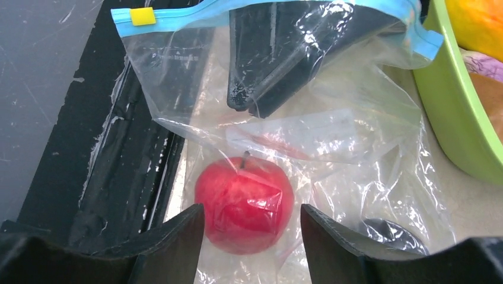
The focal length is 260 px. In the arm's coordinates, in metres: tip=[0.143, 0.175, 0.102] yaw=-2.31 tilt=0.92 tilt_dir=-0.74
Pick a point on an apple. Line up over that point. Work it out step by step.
Apple: at (243, 186)
Going straight down, the gripper lands at: (252, 206)
Error right in the picture ≈ -0.006 m
Error up in the picture ≈ 0.014 m
Picture right, in the arm's axes = (cos(yaw), sin(yaw)) = (cos(-2.31), sin(-2.31)) = (-0.674, -0.739)
Picture up, in the arm's axes = (-sin(yaw), cos(yaw)) = (0.739, -0.674)
Move = error right * picture right + error up * picture up = -0.006 * (-0.674, -0.739) + 0.014 * (0.739, -0.674) = (0.014, -0.005) m
Target = tip + move = (0.143, 0.175) + (0.014, -0.005) = (0.157, 0.170) m
Distance to move = sqrt(0.014^2 + (-0.005)^2) = 0.015 m
Already lined up (within 0.02 m)? 0.015 < 0.02, so yes
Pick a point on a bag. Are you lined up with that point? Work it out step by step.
Bag: at (267, 85)
Going straight down, the gripper lands at: (252, 206)
Error right in the picture ≈ 0.008 m
Error up in the picture ≈ 0.065 m
Picture right, in the arm's axes = (cos(yaw), sin(yaw)) = (cos(-2.31), sin(-2.31)) = (-0.674, -0.739)
Picture up, in the arm's axes = (-sin(yaw), cos(yaw)) = (0.739, -0.674)
Move = error right * picture right + error up * picture up = 0.008 * (-0.674, -0.739) + 0.065 * (0.739, -0.674) = (0.043, -0.050) m
Target = tip + move = (0.143, 0.175) + (0.043, -0.050) = (0.186, 0.125) m
Distance to move = sqrt(0.043^2 + (-0.050)^2) = 0.066 m
Lined up (within 0.02 m)? 0.066 >= 0.02, so no
